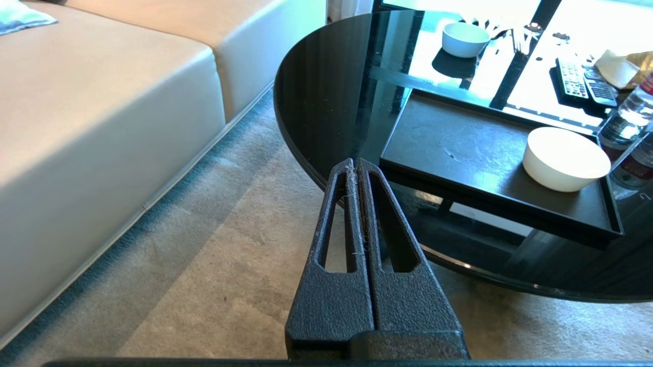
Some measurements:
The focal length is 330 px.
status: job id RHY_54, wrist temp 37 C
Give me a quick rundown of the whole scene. A black gripper with its jaws together points toward a glossy dark round table. On the table are a dark tray, white bowls, remotes and clear bottles. A light-coloured sofa runs along the left, over a grey-brown carpet.
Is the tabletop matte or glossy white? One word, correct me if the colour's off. Black
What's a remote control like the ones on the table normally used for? Operating a TV or similar device
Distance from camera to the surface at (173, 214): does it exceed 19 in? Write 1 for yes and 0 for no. 1
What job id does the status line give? RHY_54
